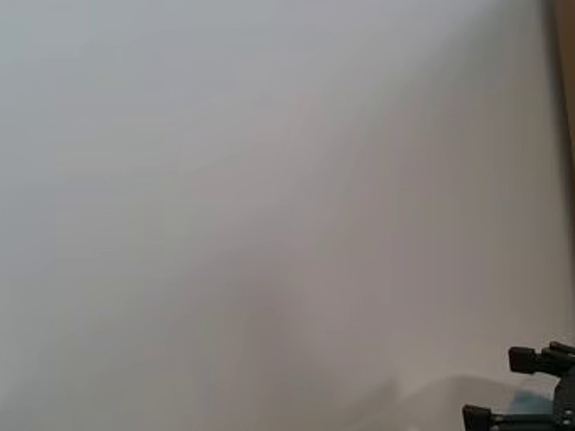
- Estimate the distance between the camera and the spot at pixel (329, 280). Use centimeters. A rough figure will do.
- 65 cm
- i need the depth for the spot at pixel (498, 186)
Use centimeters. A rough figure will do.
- 80 cm
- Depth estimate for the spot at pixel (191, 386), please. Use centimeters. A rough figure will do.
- 56 cm
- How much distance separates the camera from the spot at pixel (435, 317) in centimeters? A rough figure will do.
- 73 cm
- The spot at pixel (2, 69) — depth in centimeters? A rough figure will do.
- 49 cm
